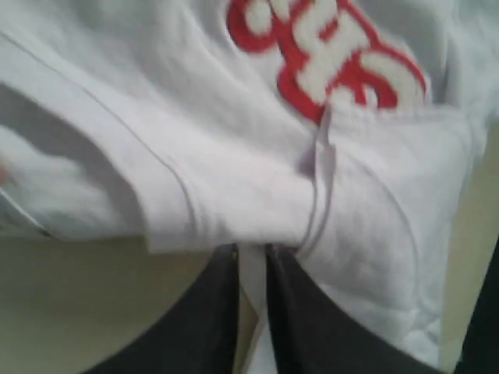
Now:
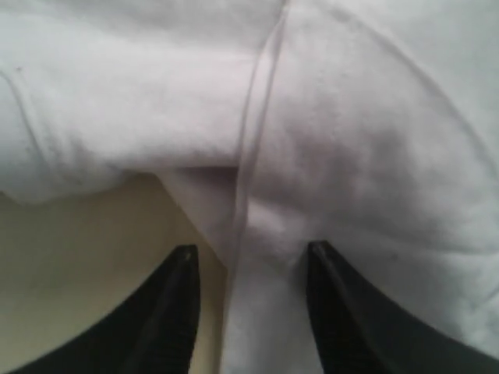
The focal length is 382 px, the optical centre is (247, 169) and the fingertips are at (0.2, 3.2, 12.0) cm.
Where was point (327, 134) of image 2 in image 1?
[355, 237]
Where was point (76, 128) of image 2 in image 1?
[222, 212]
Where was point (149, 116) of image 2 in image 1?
[262, 209]
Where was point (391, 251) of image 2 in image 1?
[369, 309]
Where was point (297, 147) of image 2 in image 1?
[338, 242]
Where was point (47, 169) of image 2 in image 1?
[195, 238]
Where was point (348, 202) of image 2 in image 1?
[353, 278]
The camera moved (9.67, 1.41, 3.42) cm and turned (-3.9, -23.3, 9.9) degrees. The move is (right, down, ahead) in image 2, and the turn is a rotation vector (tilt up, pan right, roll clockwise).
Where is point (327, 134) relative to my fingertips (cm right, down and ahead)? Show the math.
In image 1: (355, 237)
Lens distortion: small
Corrected for the turn = (355, 237) rotated by (3.9, 23.3, -9.9) degrees = (566, 184)
Parallax in x = 566 - 327 = 239 px
Pixels from centre = 566 - 247 = 319 px
Depth = (focal length × move right - pixels from centre × move ahead) / parallax = (382 × 9.67 - 319 × 3.42) / 239 = (3693.94 - 1090.98) / 239 = 2602.96 / 239 = 10.9 cm
Right of the camera = (x - centre x) × depth / focal length = (327 - 247) × 10.9 / 382 = 2.3 cm
Down from the camera = (y - centre y) × depth / focal length = (134 - 169) × 10.9 / 382 = -1.0 cm
Offset = (right, down, depth) - fingertips = (2.3, -1.0, 10.9) - (0.2, 3.2, 12.0) = (2.1, -4.2, -1.1) cm
Is that point where the fingertips would close? no
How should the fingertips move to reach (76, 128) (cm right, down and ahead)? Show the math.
In image 1: (222, 212)
Lens distortion: small
Corrected for the turn = (222, 212) rotated by (3.9, 23.3, -9.9) degrees = (388, 177)
Parallax in x = 388 - 76 = 312 px
Pixels from centre = 388 - 247 = 141 px
Depth = (focal length × move right - pixels from centre × move ahead) / parallax = (382 × 9.67 - 141 × 3.42) / 312 = (3693.94 - 482.22) / 312 = 3211.72 / 312 = 10.3 cm
Right of the camera = (x - centre x) × depth / focal length = (76 - 247) × 10.3 / 382 = -4.6 cm
Down from the camera = (y - centre y) × depth / focal length = (128 - 169) × 10.3 / 382 = -1.1 cm
Offset = (right, down, depth) - fingertips = (-4.6, -1.1, 10.3) - (0.2, 3.2, 12.0) = (-4.8, -4.3, -1.7) cm
Is that point where the fingertips would close? no
